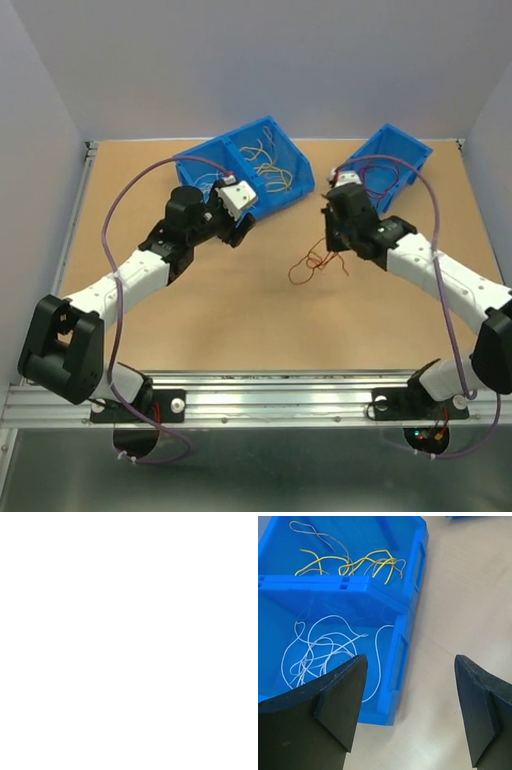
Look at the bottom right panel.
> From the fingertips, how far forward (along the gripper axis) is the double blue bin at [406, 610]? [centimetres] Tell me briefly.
Roughly 13.6 centimeters ahead of the tips.
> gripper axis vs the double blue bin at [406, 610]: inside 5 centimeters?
No.
